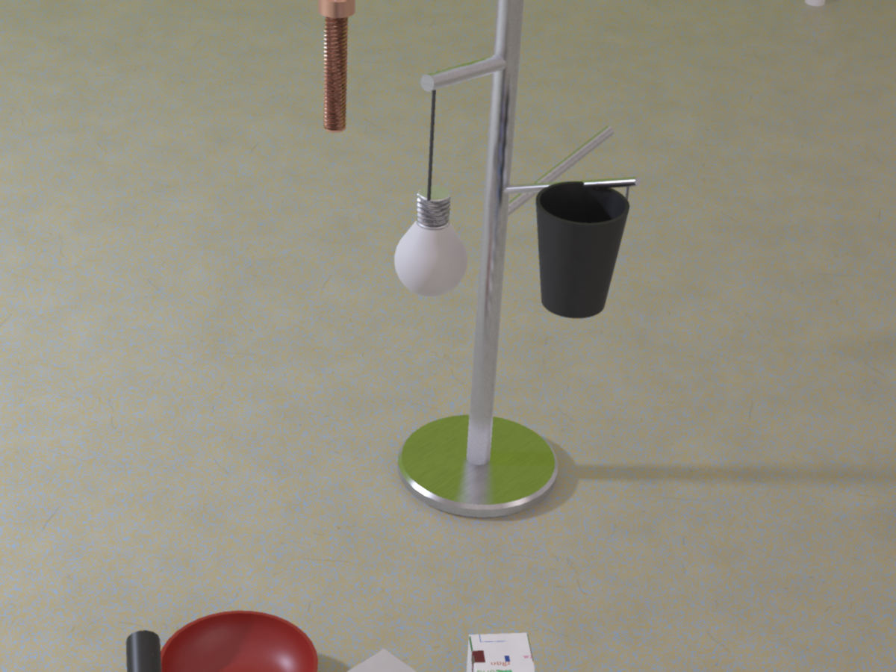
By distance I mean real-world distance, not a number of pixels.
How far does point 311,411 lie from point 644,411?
30.8 centimetres

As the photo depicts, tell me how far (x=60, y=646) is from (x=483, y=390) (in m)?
0.408

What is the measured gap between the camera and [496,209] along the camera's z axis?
4.682ft

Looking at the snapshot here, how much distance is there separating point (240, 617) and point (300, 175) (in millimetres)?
796

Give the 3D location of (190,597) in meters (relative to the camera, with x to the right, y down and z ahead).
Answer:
(-0.203, 0.206, 1.412)

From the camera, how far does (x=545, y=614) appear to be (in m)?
1.416

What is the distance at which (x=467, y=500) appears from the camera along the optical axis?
1.514m

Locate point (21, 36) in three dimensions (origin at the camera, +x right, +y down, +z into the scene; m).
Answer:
(-0.558, -0.391, 2.345)

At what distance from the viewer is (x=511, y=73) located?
1.367 m

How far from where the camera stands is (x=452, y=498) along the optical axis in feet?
4.973

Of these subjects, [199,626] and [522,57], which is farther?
[522,57]

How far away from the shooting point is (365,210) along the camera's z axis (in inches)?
77.90

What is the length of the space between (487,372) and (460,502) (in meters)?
0.113

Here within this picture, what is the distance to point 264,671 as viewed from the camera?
4.392ft

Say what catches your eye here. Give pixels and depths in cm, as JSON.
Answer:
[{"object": "cup", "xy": [578, 246], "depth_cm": 131.7}]

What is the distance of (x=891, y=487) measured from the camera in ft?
5.197

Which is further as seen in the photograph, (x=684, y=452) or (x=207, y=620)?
(x=684, y=452)

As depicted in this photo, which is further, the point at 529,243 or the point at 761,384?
the point at 529,243
